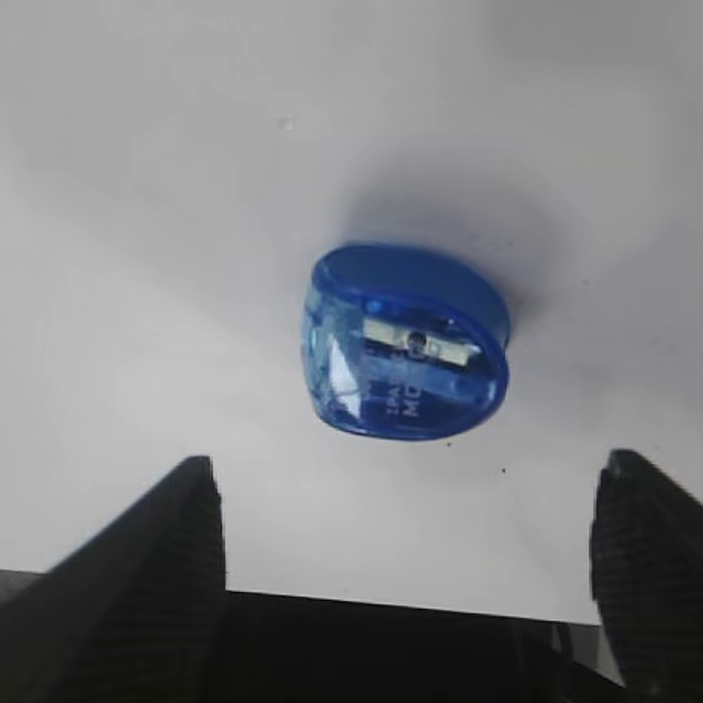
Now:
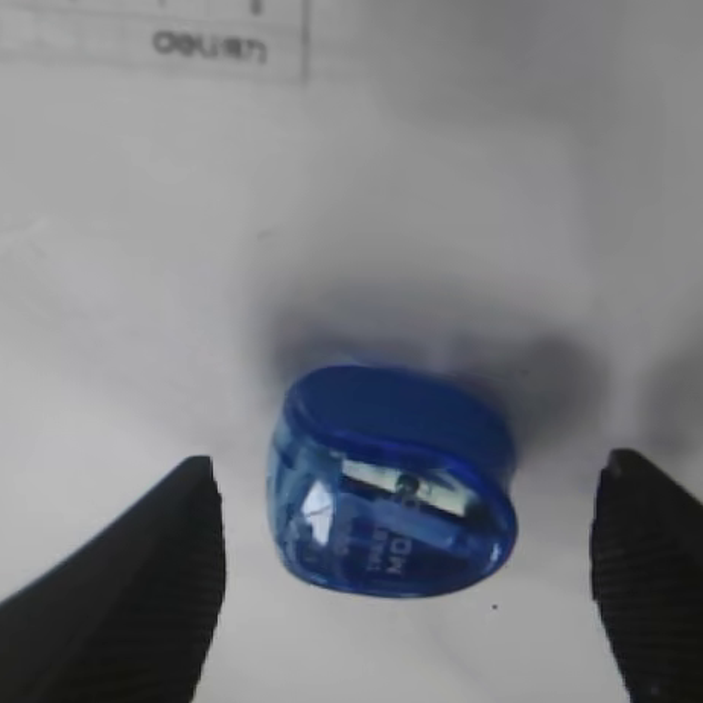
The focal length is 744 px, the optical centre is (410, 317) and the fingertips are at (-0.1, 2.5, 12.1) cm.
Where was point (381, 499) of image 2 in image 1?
[395, 355]
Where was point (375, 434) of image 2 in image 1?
[388, 290]
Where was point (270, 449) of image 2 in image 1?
[303, 318]
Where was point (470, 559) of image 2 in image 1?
[472, 403]
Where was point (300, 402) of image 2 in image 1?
[325, 268]
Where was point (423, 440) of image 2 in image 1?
[430, 296]
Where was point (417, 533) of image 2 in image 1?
[426, 383]
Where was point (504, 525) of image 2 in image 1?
[499, 369]
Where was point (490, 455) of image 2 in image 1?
[488, 315]
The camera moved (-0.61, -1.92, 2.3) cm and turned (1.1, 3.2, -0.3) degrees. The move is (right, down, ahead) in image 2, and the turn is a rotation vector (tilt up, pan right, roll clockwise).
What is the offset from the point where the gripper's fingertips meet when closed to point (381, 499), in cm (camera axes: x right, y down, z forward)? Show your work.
Same point in image 1: (395, 355)
Lens distortion: small
Without the rotation = (395, 355) rotated by (-1.1, -3.2, 0.3) degrees = (353, 369)
Disparity in y = 369 - 499 = -130 px
Pixels from centre = 369 - 317 = 52 px
Depth = (focal length * move down - pixels from centre * move ahead) / disparity = (744 * (-1.92) - 52 * 2.3) / (-130) = (-1428.48 - 119.6) / (-130) = -1548.08 / (-130) = 11.9 cm
Right of the camera = (x - centre x) * depth / focal length = (381 - 410) * 11.9 / 744 = -0.5 cm
Down from the camera = (y - centre y) * depth / focal length = (499 - 317) * 11.9 / 744 = 2.9 cm
From the fingertips = (right, down, depth) - fingertips = (-0.5, 2.9, 11.9) - (-0.1, 2.5, 12.1) = (-0.4, 0.4, -0.2) cm
Between the fingers? yes
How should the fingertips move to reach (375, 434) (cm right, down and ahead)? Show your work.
Same point in image 1: (388, 290)
Lens distortion: small
Without the rotation = (388, 290) rotated by (-1.1, -3.2, 0.3) degrees = (346, 304)
Disparity in y = 304 - 434 = -130 px
Pixels from centre = 304 - 317 = -13 px
Depth = (focal length * move down - pixels from centre * move ahead) / disparity = (744 * (-1.92) - (-13) * 2.3) / (-130) = (-1428.48 - (-29.9)) / (-130) = -1398.58 / (-130) = 10.8 cm
Right of the camera = (x - centre x) * depth / focal length = (375 - 410) * 10.8 / 744 = -0.5 cm
Down from the camera = (y - centre y) * depth / focal length = (434 - 317) * 10.8 / 744 = 1.7 cm
From the fingertips = (right, down, depth) - fingertips = (-0.5, 1.7, 10.8) - (-0.1, 2.5, 12.1) = (-0.4, -0.8, -1.3) cm
Between the fingers? maybe
